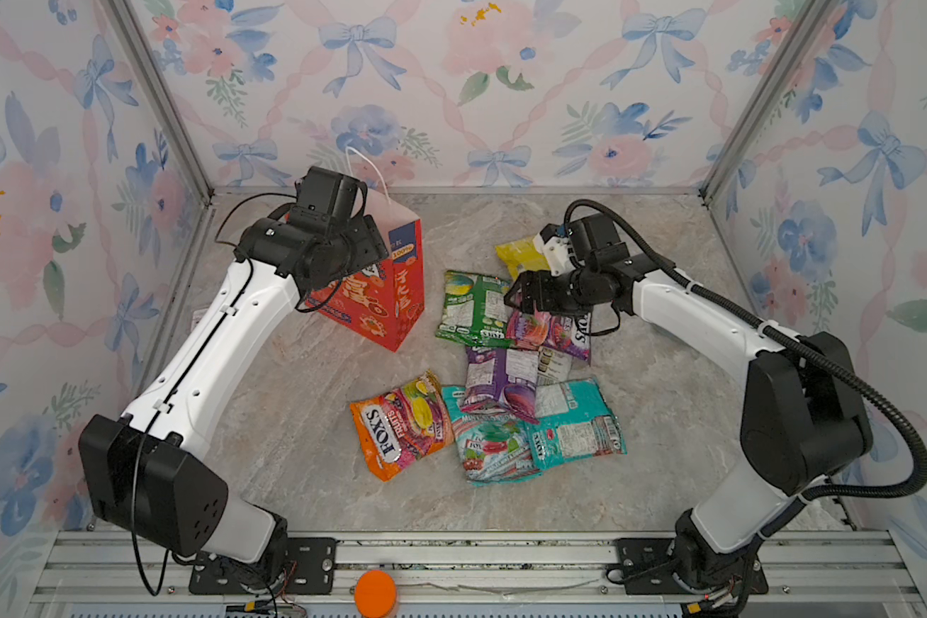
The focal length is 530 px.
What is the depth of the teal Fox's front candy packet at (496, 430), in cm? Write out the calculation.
Edge pixels: (456, 436), (535, 424)
Real size: about 13.2 cm
Size in the image = sqrt((535 - 456)^2 + (436 - 424)^2) = 80 px
Depth = focal length * real size / size in the image = 530 * 13.2 / 80 = 87.5 cm
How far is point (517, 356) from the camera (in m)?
0.924
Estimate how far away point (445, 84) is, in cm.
106.1
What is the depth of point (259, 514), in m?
0.628
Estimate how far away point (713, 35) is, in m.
0.976
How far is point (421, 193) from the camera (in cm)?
123.2
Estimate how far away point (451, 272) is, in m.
1.066
